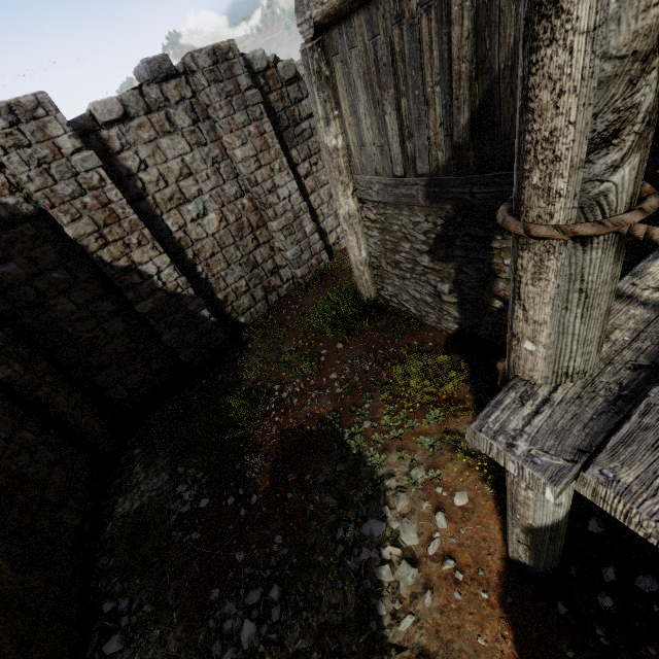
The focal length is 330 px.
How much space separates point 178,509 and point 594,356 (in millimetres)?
6137

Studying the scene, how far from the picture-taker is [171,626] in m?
4.07

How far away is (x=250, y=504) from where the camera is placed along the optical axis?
16.6 ft

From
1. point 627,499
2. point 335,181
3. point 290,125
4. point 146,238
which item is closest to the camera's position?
point 627,499

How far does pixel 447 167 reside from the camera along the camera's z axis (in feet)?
13.7

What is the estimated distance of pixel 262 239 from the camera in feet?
32.1

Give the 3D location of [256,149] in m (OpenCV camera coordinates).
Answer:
(-1.92, -4.75, 8.70)

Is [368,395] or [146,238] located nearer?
[368,395]

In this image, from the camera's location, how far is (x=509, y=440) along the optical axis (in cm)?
158

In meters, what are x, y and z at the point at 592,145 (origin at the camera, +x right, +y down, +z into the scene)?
(0.83, -0.58, 1.04)

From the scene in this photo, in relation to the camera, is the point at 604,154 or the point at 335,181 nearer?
the point at 604,154

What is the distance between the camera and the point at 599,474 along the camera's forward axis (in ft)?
4.22

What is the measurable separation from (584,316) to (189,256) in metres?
8.76

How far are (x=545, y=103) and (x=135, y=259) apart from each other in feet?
26.9

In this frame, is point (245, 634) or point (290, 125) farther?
point (290, 125)

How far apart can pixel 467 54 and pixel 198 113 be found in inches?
275

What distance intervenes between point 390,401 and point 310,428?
4.88 ft

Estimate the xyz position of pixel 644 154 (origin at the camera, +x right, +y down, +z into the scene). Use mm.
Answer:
(1034, -574, 1083)

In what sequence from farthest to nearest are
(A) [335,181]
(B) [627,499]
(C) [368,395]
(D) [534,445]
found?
1. (A) [335,181]
2. (C) [368,395]
3. (D) [534,445]
4. (B) [627,499]

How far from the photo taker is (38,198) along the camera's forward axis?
6195 mm

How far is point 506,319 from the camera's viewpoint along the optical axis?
4.80m

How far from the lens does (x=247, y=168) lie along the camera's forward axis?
8.65 meters

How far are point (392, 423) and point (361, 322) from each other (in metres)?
2.83
